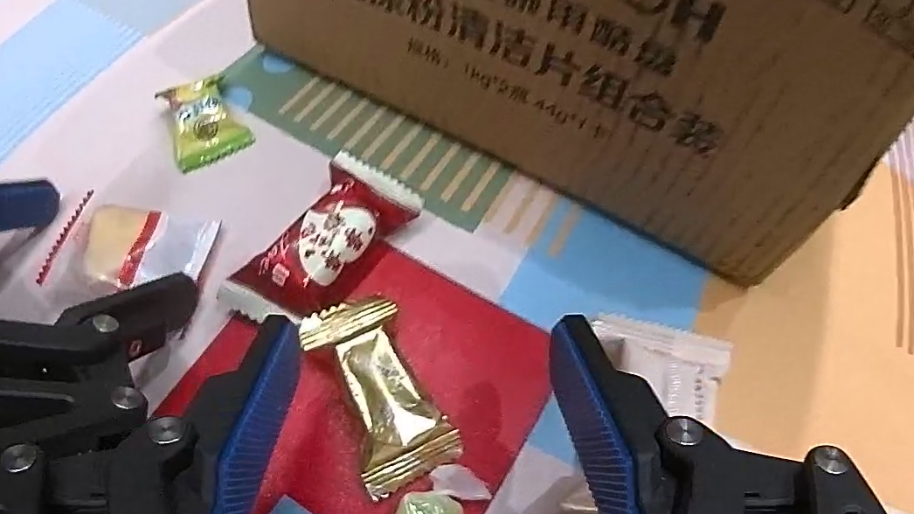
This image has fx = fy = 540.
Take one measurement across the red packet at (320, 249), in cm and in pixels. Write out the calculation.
Real size ≈ 6.3 cm
Opposite edges: (257, 321), (387, 175)
Apparent size = √((387 - 257)² + (321 - 175)²) = 195 px
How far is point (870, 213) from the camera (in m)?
0.20
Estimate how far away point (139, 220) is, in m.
0.17
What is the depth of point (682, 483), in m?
0.06
